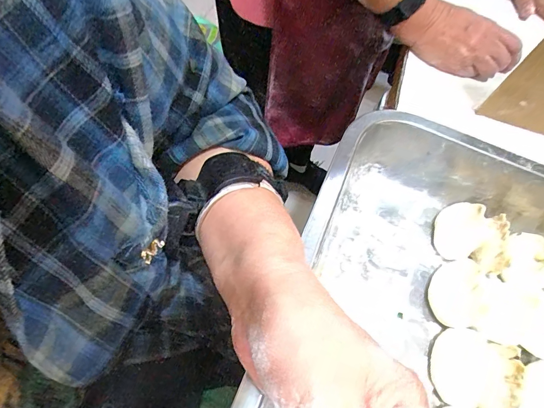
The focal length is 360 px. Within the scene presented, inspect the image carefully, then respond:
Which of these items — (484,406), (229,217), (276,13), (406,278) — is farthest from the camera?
(276,13)

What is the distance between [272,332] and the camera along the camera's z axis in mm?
152

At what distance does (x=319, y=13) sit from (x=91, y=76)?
0.460 metres

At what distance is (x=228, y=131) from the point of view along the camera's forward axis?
0.257m

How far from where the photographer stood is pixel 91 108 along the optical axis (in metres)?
0.164

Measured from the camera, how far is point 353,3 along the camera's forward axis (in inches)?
18.59

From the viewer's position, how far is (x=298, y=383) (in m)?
0.141

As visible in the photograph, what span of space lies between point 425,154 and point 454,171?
0.096ft

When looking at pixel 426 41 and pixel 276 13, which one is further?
pixel 276 13

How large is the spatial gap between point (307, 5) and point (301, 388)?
538 mm

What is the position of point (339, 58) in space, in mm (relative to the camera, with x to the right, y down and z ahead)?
(117, -251, 629)

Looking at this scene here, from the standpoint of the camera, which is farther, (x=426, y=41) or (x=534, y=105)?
(x=426, y=41)

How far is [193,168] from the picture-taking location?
257 millimetres

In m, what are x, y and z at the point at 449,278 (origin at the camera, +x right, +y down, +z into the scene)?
(0.149, 0.062, 0.305)

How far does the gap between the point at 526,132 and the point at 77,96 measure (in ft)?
1.577

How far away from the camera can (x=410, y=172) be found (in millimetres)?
337

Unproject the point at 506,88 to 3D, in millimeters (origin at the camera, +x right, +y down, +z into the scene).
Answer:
(255, -125, 396)

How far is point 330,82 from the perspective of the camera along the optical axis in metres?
0.697

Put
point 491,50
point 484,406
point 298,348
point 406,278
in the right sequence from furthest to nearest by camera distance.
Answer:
point 491,50 → point 406,278 → point 484,406 → point 298,348

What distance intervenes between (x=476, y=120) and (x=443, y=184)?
0.573ft

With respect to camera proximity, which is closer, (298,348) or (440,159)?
(298,348)

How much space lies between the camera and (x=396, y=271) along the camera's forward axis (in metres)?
0.311

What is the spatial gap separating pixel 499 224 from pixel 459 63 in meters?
0.235
